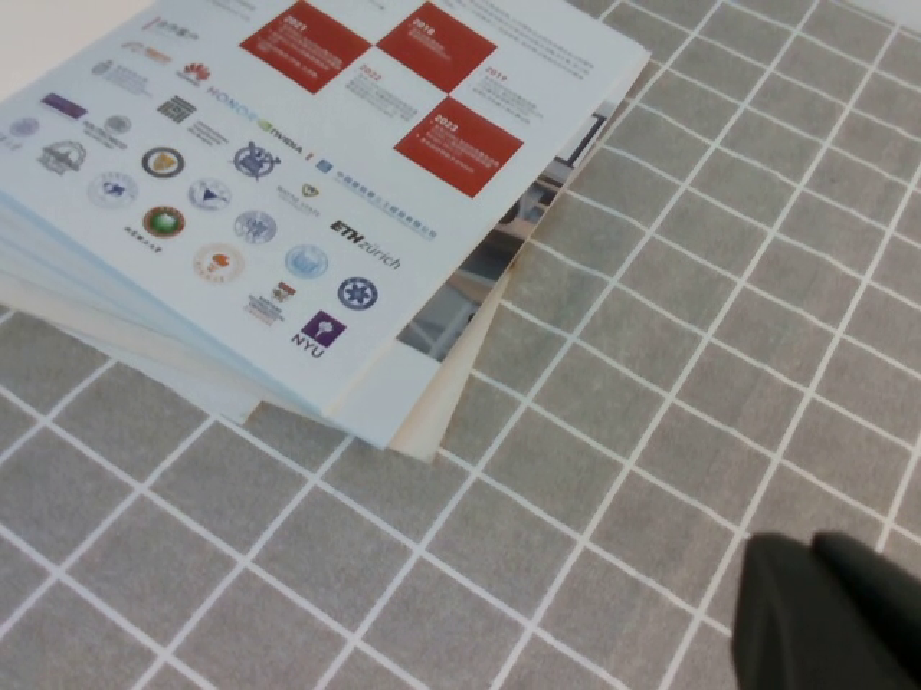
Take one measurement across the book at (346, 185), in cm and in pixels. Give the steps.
True span ≈ 22.5 cm
Endpoints: (83, 49), (507, 268)
Apparent span = √((507 − 83)² + (268 − 49)²) = 477 px
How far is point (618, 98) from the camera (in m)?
0.46
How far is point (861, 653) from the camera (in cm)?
8.4
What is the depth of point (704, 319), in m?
0.39
